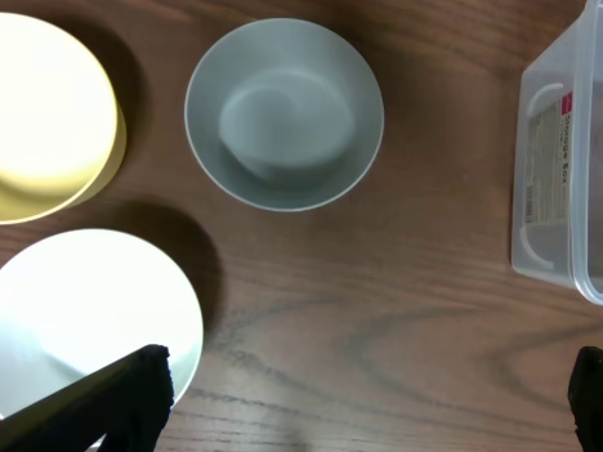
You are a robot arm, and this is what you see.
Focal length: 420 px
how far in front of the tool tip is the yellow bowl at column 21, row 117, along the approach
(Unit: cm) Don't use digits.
twenty centimetres

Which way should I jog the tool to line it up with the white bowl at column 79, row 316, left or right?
left

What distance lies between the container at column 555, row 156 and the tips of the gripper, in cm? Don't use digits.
twenty-one centimetres

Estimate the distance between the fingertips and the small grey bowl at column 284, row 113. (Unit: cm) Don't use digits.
twenty-four centimetres

